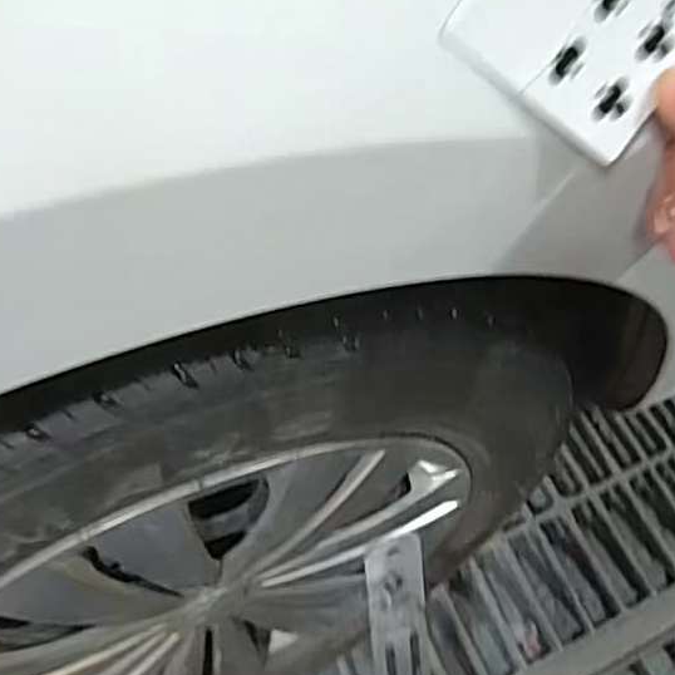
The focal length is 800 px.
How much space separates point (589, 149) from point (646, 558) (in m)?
0.72

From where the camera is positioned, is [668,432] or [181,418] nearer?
[181,418]

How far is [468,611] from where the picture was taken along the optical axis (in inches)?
34.16

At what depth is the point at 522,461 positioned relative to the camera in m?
0.58

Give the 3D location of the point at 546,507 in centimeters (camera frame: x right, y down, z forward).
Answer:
(23.6, 18.5, 90.2)

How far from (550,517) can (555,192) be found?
0.69 meters

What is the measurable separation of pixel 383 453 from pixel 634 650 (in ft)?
1.60

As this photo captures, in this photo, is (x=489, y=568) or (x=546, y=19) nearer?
(x=546, y=19)

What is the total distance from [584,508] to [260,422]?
622 millimetres

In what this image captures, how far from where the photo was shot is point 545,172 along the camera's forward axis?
10.47 inches

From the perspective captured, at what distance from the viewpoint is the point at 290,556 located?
56.5 centimetres

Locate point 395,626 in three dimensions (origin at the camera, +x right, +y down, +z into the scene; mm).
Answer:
(35, 157, 466)

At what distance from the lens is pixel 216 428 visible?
376 millimetres

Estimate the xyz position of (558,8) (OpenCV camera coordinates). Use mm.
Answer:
(64, -95, 216)

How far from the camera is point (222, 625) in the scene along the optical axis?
0.62 meters

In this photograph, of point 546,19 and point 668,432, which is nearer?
point 546,19

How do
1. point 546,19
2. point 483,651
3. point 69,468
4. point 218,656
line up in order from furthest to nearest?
point 483,651, point 218,656, point 69,468, point 546,19

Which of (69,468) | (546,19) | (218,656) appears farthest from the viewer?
(218,656)

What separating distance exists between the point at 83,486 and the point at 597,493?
0.68 m

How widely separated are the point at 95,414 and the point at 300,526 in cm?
20.5

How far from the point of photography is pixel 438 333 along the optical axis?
41.8cm

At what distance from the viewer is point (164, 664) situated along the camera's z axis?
0.62 meters

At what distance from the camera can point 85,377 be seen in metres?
0.34
